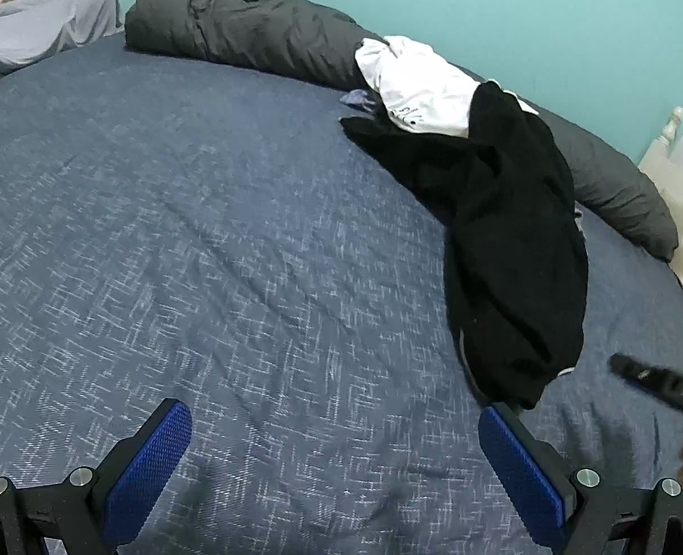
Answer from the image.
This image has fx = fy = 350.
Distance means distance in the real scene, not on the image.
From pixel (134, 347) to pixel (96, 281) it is 6.7cm.
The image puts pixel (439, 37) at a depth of 89.5cm.
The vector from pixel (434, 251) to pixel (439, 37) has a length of 92.4cm.
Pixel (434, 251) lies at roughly 39.1cm from the camera.
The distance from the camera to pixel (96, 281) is 21.5cm.
